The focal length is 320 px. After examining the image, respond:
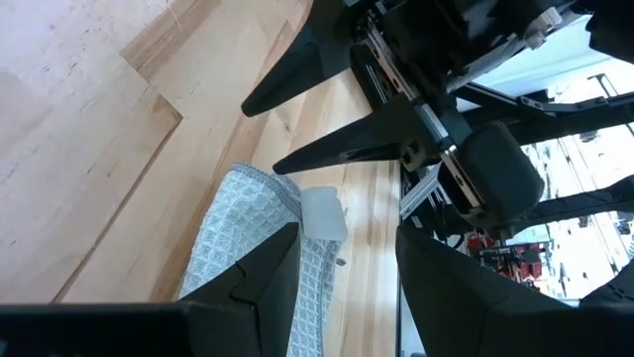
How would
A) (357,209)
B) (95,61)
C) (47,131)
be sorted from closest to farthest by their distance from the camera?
(47,131) < (95,61) < (357,209)

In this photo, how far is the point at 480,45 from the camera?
13.7 centimetres

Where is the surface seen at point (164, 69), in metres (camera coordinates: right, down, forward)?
(-0.087, -0.063, 0.180)

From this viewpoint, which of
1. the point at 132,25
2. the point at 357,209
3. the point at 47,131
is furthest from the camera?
the point at 357,209

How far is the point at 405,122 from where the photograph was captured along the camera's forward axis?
14.5cm

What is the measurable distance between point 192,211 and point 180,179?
0.019m

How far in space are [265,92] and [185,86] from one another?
5.6 cm

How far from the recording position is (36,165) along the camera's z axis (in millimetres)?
120

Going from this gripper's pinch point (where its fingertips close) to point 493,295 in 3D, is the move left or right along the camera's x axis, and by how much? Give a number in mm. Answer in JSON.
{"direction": "right", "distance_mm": 23}

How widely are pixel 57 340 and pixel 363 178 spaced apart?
1.264 feet

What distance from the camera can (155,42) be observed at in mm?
177

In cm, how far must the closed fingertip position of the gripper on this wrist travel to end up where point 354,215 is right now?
25.8

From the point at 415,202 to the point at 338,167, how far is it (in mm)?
231

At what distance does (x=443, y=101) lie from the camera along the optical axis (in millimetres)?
154

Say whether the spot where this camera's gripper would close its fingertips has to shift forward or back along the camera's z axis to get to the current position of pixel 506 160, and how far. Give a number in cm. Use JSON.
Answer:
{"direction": "forward", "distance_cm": 2.4}

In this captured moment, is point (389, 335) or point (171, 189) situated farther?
point (389, 335)

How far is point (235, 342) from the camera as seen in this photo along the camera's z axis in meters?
0.050

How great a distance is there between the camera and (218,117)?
8.23 inches

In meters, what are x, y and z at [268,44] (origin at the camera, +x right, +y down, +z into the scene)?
(-0.044, -0.120, 0.279)

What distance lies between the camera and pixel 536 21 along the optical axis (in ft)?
0.395

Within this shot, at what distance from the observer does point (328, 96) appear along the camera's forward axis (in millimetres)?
367

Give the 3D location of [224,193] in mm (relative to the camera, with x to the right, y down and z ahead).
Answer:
(-49, 6, 164)

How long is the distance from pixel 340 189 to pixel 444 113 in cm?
19.8

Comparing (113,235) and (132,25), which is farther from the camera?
(132,25)

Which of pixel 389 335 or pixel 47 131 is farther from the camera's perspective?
pixel 389 335

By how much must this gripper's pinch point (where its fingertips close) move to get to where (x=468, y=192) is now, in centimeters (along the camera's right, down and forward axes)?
(6.2, -1.4, 4.6)

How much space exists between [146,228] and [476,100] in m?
0.461
